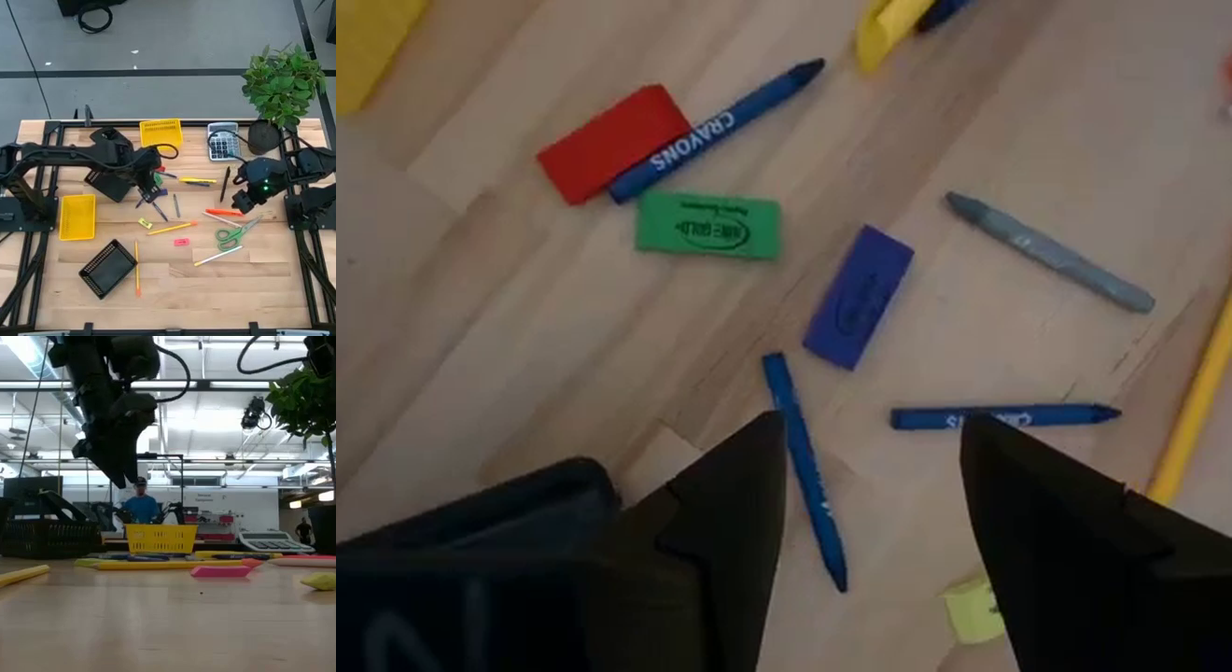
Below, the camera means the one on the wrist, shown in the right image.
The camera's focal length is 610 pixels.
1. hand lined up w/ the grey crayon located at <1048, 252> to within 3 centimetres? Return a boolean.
false
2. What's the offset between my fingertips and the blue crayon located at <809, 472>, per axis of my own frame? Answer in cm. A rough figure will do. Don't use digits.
left: two centimetres / down: six centimetres / forward: nine centimetres
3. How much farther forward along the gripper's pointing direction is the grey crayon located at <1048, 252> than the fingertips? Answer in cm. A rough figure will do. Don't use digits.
thirteen centimetres
